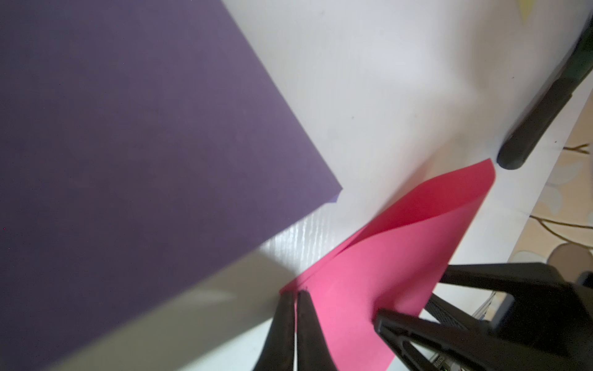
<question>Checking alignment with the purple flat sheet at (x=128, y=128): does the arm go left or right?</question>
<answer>left</answer>
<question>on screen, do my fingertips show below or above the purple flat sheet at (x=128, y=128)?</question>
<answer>below</answer>
